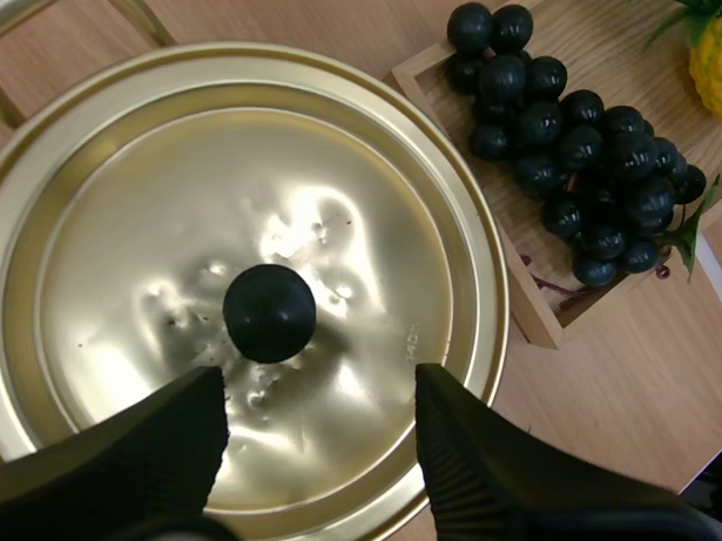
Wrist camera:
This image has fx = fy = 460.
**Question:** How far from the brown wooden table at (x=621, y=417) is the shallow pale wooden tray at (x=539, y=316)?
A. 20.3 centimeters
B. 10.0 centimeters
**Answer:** B. 10.0 centimeters

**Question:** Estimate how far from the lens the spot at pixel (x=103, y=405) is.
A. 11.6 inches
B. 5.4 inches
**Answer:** B. 5.4 inches

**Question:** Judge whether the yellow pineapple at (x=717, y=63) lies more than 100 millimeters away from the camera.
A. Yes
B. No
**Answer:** A. Yes

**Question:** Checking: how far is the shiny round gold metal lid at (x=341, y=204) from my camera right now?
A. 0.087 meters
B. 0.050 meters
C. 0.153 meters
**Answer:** C. 0.153 meters

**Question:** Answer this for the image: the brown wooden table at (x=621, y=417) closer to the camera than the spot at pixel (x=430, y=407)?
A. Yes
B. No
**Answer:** B. No

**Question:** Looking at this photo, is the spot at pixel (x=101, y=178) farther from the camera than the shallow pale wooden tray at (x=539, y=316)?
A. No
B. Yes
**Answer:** A. No

